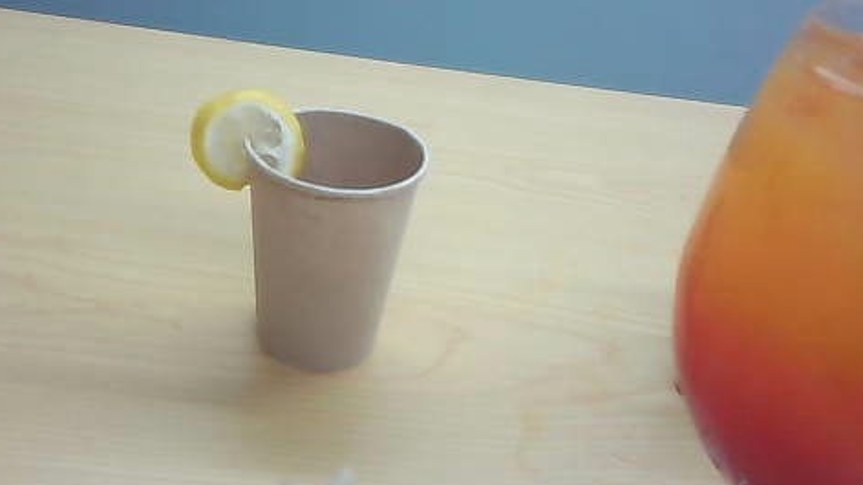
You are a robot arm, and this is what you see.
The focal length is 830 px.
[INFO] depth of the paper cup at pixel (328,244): 31.4 cm.
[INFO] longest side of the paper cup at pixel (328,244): 11.1 cm.
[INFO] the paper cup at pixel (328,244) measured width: 6.0 cm.
